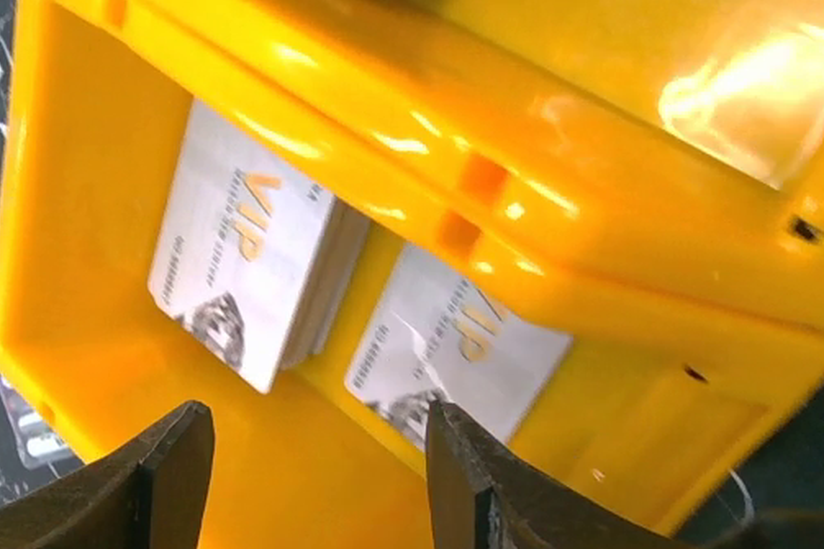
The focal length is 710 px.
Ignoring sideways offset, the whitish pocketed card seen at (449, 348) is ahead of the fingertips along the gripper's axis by 45 mm.
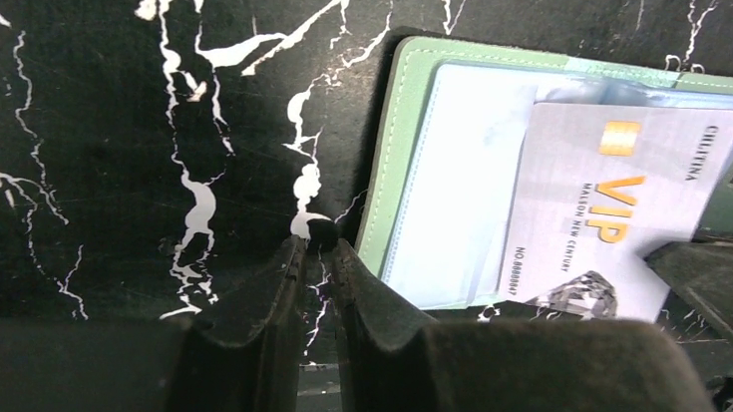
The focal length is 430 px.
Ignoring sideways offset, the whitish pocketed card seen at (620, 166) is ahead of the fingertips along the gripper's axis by 12 mm.
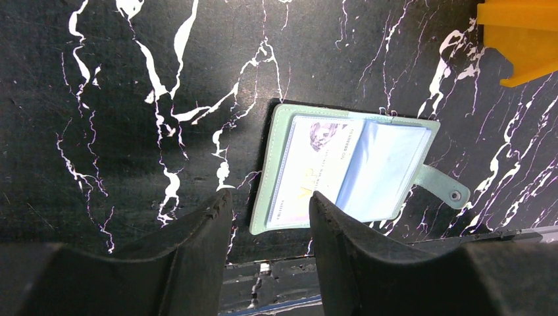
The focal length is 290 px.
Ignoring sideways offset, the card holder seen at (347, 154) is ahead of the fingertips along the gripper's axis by 62 mm.
